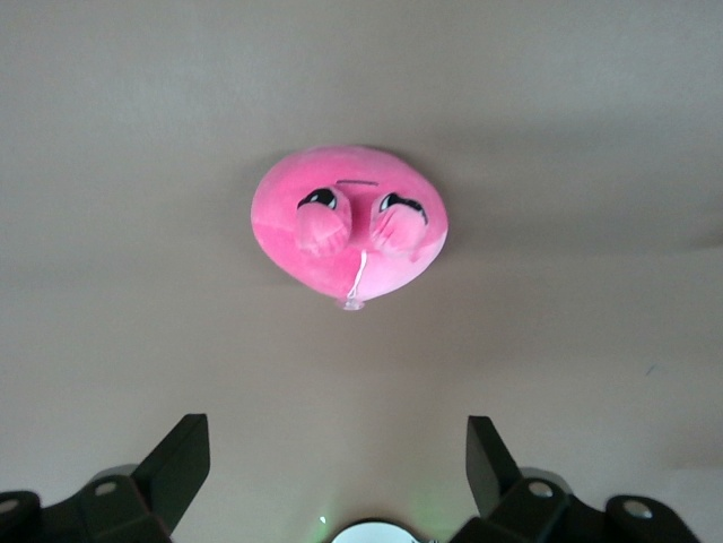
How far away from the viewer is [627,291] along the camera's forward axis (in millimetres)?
539

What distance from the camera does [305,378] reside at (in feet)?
1.91

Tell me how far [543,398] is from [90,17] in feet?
2.25

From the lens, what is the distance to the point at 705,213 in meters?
0.51

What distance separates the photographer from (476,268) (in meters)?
0.53

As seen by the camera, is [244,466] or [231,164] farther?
[244,466]

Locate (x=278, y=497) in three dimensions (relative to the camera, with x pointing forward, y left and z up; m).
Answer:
(0.655, 0.130, -0.332)

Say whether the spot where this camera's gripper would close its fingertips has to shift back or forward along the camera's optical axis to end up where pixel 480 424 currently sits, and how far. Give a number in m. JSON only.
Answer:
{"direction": "back", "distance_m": 0.020}

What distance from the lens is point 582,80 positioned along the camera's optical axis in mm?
454

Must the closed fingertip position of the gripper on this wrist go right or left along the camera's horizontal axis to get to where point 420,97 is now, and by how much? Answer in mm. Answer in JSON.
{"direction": "right", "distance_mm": 69}

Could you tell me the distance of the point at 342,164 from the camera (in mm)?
382

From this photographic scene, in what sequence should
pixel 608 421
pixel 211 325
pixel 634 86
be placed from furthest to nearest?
pixel 608 421, pixel 211 325, pixel 634 86

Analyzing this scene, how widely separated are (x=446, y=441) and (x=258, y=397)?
27.2 centimetres

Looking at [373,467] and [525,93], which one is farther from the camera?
[373,467]

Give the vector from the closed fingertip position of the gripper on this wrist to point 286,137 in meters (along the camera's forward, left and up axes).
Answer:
(0.308, 0.075, 0.212)

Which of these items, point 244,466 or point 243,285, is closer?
point 243,285

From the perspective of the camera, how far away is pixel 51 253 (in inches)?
20.35

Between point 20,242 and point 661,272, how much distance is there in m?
0.77

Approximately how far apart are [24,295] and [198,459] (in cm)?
53.7

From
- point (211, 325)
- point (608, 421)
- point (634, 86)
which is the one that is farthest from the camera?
point (608, 421)

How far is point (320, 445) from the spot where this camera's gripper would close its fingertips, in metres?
0.49

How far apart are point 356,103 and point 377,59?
48 millimetres

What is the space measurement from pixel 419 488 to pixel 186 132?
57.3 cm

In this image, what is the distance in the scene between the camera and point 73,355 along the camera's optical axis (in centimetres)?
56.7

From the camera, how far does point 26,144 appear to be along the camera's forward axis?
0.47m

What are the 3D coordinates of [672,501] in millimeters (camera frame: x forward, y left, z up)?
(658, -466, -341)

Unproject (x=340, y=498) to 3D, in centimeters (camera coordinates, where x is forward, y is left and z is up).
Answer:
(65.7, 3.7, -33.4)
